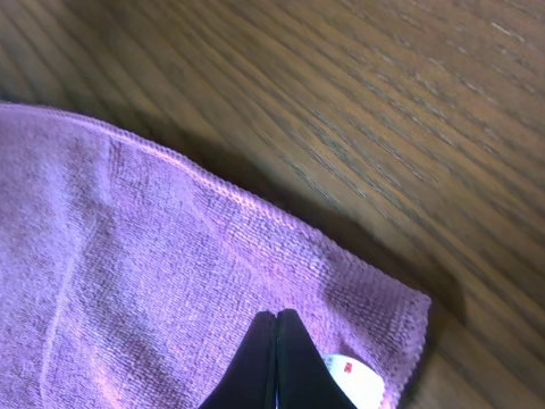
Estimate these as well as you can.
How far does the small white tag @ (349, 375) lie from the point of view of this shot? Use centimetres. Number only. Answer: 12.0
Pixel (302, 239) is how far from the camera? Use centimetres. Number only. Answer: 13.0
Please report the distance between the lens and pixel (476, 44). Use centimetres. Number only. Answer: 11.8
